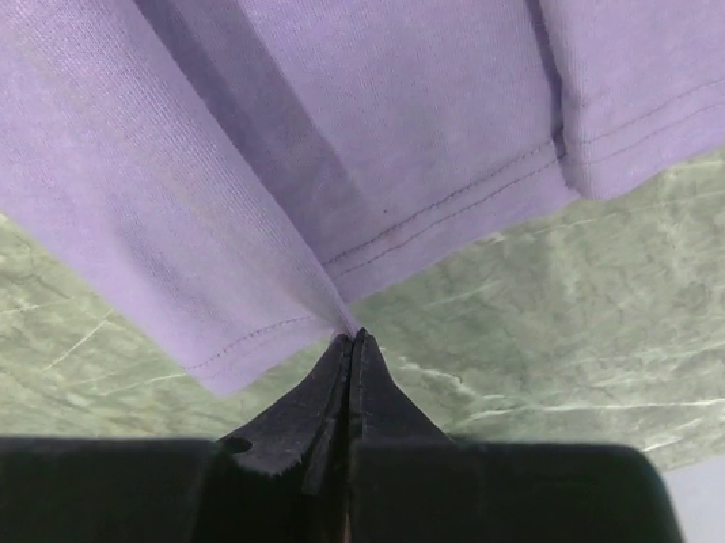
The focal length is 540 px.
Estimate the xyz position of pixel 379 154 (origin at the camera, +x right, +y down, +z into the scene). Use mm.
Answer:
(5, -31, 141)

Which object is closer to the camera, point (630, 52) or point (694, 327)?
point (630, 52)

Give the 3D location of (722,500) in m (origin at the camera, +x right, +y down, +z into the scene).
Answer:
(0.254, 0.161, 0.364)

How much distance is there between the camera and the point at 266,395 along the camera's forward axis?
0.713ft

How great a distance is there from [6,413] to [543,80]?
215 millimetres

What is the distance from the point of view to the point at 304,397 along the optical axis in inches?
3.83

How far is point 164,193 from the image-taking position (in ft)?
0.433

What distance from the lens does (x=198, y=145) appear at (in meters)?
0.110

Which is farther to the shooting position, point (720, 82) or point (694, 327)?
point (694, 327)

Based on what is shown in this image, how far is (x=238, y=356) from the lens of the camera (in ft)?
0.572

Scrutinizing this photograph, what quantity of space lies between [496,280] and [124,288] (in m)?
0.120

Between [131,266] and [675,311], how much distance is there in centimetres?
20.8

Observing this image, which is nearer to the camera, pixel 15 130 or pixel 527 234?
pixel 15 130

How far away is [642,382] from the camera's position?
26.0 centimetres

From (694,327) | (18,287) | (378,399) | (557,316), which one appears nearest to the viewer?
(378,399)

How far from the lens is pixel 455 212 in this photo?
16.0cm

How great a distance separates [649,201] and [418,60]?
0.096 metres

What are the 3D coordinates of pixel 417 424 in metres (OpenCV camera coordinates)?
(0.009, 0.024, 0.084)

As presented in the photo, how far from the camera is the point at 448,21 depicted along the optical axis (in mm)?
118

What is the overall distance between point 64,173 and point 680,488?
0.430m

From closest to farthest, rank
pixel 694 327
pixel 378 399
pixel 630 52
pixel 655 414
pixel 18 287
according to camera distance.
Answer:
pixel 378 399, pixel 630 52, pixel 18 287, pixel 694 327, pixel 655 414

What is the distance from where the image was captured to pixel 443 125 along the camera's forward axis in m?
0.137

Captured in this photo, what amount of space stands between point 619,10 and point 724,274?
14.3cm
